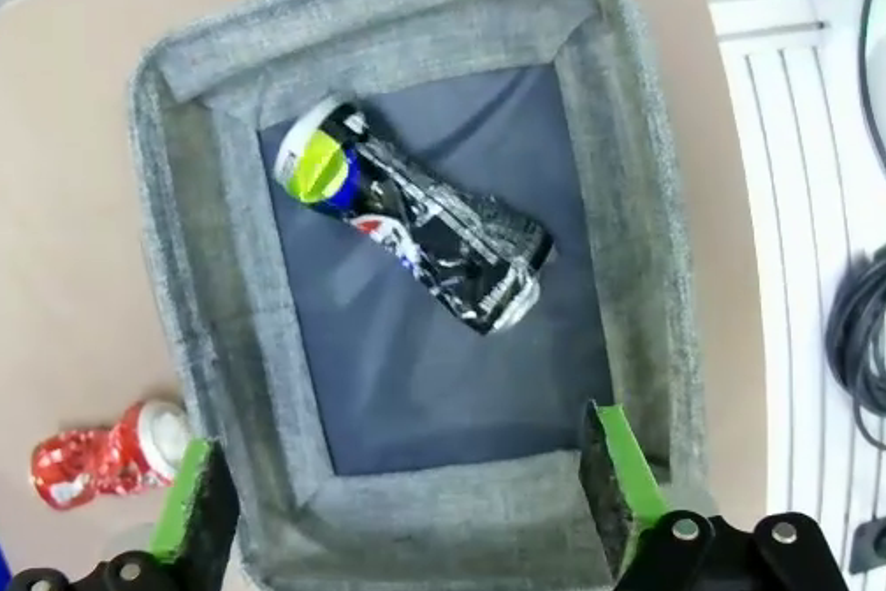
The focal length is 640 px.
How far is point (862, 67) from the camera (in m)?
0.353
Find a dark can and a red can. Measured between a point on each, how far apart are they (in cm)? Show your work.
Dark can: pixel (415, 218), depth ≈ 27.8 cm
Red can: pixel (106, 461), depth ≈ 36.0 cm
Difference across the image ≈ 23.3 cm
Depth difference = 36.0 - 27.8 = 8.2 cm
Total distance = sqrt(difference across the image^2 + depth difference^2) = sqrt(23.3^2 + 8.2^2) = 24.7 cm
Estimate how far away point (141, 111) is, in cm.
27.4
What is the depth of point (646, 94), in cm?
21.7
